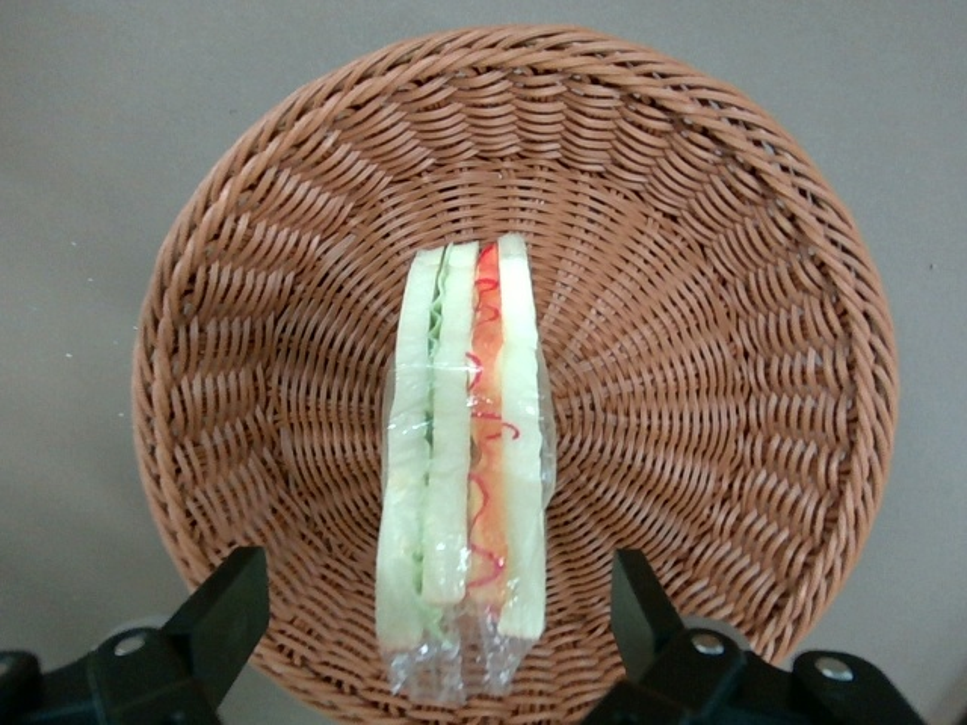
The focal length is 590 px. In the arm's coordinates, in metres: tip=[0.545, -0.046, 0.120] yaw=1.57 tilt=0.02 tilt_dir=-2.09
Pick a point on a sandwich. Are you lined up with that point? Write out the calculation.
Sandwich: at (461, 438)
Going straight down, the gripper lands at: (444, 553)
Offset right in the picture ≈ 0.004 m
Offset up in the picture ≈ 0.027 m
Picture right, in the arm's axes = (cos(yaw), sin(yaw)) = (cos(1.57), sin(1.57)) = (0.001, 1.000)
Picture up, in the arm's axes = (-sin(yaw), cos(yaw)) = (-1.000, 0.001)
Move = offset right · picture right + offset up · picture up = 0.004 · (0.001, 1.000) + 0.027 · (-1.000, 0.001) = (-0.027, 0.004) m
Target = tip + move = (0.545, -0.046) + (-0.027, 0.004) = (0.518, -0.042) m
Distance to move = √((-0.027)² + 0.004²) = 0.027 m
Lined up (within 0.02 m)? 0.027 ≥ 0.02, so no
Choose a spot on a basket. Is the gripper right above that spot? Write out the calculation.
Basket: at (710, 379)
Going straight down, the gripper lands at: (444, 553)
Offset right in the picture ≈ 0.110 m
Offset up in the picture ≈ 0.031 m
Picture right, in the arm's axes = (cos(yaw), sin(yaw)) = (cos(1.57), sin(1.57)) = (0.001, 1.000)
Picture up, in the arm's axes = (-sin(yaw), cos(yaw)) = (-1.000, 0.001)
Move = offset right · picture right + offset up · picture up = 0.110 · (0.001, 1.000) + 0.031 · (-1.000, 0.001) = (-0.031, 0.110) m
Target = tip + move = (0.545, -0.046) + (-0.031, 0.110) = (0.514, 0.064) m
Distance to move = √((-0.031)² + 0.110²) = 0.114 m
Lined up (within 0.02 m)? 0.114 ≥ 0.02, so no
